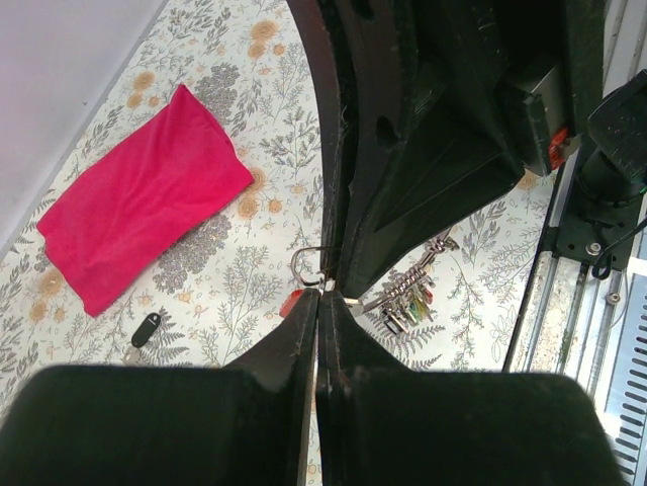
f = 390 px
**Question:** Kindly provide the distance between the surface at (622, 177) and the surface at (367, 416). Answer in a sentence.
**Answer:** My estimate is 46.5 centimetres.

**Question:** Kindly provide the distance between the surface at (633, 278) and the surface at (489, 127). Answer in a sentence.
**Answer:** My estimate is 40.5 centimetres.

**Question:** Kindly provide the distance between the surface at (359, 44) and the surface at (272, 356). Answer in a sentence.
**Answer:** My estimate is 7.0 centimetres.

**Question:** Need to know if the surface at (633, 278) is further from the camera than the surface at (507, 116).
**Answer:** yes

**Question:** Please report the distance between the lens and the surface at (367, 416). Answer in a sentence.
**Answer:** The camera is 3.1 centimetres from the surface at (367, 416).

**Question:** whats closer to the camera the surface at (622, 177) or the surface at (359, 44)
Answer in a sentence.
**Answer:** It looks like the surface at (359, 44) is nearer.

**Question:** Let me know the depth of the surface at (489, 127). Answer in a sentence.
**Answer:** It's about 11.2 centimetres away.

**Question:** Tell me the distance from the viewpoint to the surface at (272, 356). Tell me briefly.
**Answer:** Depth: 8.2 centimetres.

